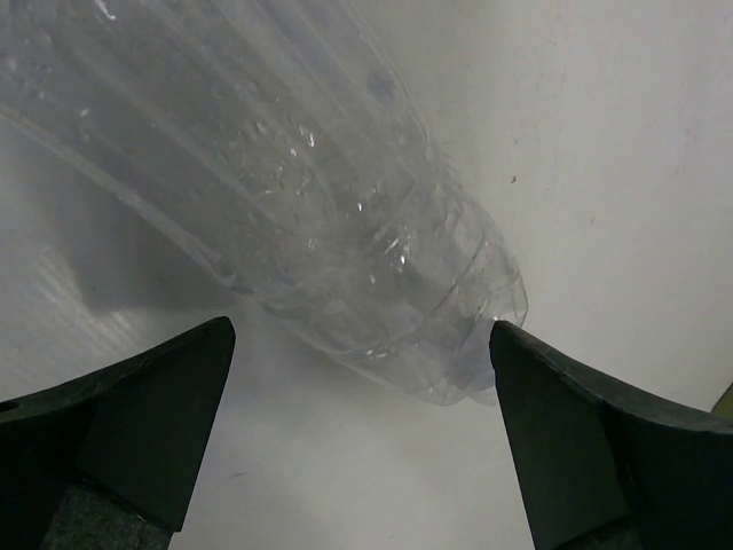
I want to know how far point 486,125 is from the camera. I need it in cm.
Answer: 16.2 cm.
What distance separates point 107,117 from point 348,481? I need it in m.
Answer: 0.200 m.
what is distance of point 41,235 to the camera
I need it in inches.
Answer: 4.7 in.
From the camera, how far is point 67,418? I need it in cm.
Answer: 7.3 cm.
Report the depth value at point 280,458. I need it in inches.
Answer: 8.0 in.
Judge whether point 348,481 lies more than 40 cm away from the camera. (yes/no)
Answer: No.
